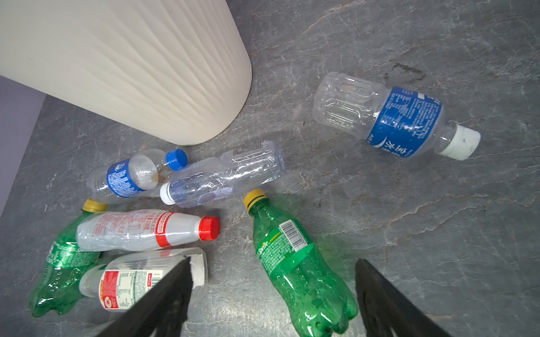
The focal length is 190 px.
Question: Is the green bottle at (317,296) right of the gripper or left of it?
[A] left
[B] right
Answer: B

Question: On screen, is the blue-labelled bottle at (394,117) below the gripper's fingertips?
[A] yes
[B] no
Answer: B

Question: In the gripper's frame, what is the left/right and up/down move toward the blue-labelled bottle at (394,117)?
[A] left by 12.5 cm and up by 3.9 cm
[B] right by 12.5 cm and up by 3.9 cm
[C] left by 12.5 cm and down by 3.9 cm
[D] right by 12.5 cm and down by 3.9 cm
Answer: B

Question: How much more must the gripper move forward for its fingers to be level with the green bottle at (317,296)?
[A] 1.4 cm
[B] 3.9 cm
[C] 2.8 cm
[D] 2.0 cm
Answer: B

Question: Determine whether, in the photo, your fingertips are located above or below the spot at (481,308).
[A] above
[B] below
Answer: A

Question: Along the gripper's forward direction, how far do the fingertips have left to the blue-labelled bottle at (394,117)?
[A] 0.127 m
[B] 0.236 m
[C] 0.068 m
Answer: A

